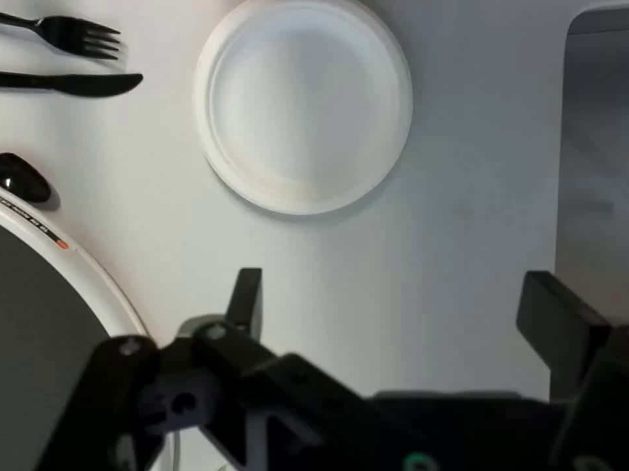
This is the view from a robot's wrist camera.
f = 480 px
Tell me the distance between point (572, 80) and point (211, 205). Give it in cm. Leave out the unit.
31.8
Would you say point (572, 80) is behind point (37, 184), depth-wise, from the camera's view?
Yes
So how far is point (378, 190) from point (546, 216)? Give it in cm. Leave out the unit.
12.6
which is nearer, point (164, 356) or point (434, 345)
point (164, 356)
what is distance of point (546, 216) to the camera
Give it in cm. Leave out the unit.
36.2
